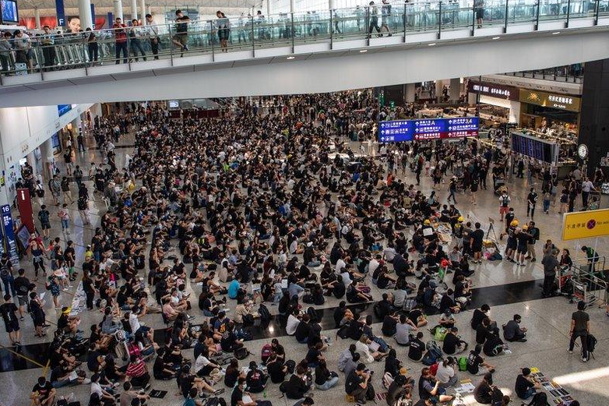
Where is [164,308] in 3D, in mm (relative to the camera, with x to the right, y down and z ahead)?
(-3394, 2573, 14139)

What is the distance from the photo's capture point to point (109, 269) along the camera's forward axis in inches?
647

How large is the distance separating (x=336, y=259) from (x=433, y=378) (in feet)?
22.0

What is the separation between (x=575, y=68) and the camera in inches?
1218

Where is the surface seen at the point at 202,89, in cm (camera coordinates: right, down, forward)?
(-324, -362, 1859)

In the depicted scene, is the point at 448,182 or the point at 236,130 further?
the point at 236,130

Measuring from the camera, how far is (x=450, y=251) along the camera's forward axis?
18057 millimetres

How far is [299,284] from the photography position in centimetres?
1546

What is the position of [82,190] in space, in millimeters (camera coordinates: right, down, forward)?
(-9754, -547, 25707)

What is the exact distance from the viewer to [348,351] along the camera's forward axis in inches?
456

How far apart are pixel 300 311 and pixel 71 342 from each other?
5103mm

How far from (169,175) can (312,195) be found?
8.43 m

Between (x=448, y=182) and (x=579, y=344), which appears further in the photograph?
(x=448, y=182)

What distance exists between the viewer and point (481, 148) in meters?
32.6

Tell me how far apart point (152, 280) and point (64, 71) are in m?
6.92

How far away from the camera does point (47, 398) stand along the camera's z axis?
34.5 ft

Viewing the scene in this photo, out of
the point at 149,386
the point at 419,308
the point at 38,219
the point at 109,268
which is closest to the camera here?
the point at 149,386

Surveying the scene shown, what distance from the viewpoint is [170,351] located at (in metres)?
11.7

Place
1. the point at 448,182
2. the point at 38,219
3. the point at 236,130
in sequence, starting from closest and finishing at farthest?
the point at 38,219 < the point at 448,182 < the point at 236,130

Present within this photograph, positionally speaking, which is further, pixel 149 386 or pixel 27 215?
pixel 27 215

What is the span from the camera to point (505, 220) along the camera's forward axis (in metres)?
21.5

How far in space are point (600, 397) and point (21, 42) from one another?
57.0 ft

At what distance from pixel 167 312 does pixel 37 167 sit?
71.8 feet
